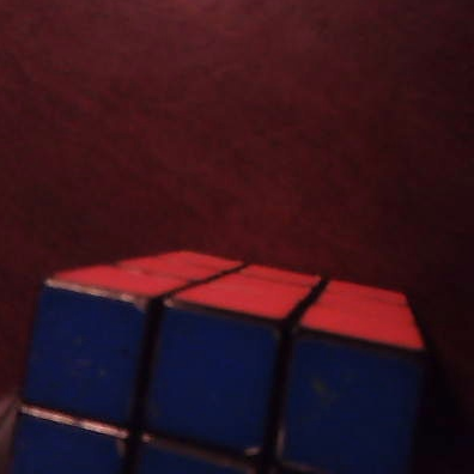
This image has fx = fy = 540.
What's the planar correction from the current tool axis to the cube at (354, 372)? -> right by 0.8 inches and up by 0.9 inches
